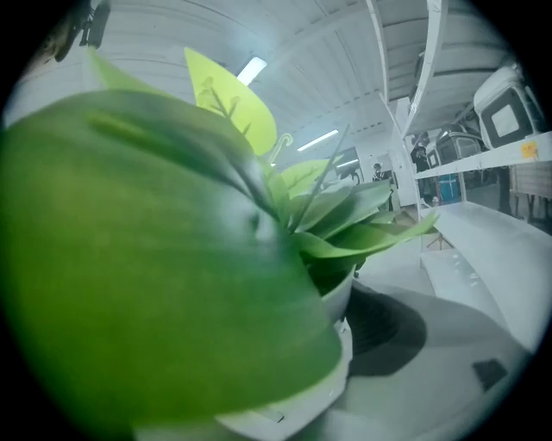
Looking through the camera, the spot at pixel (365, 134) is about 328.2 cm away.
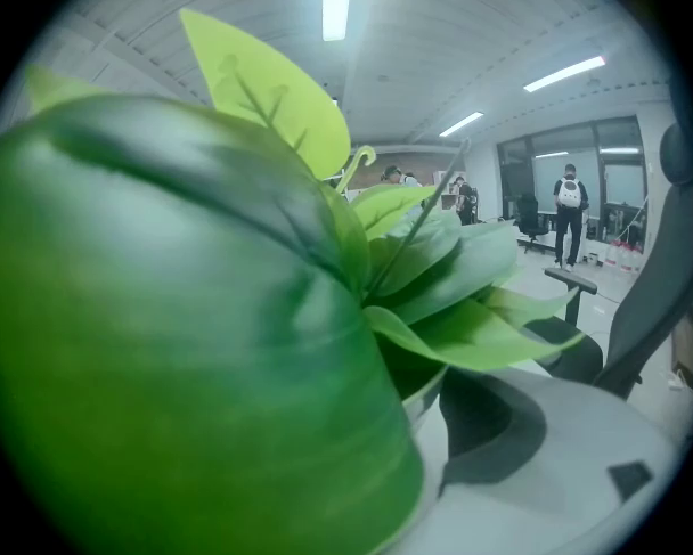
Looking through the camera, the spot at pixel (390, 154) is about 373.5 cm away.
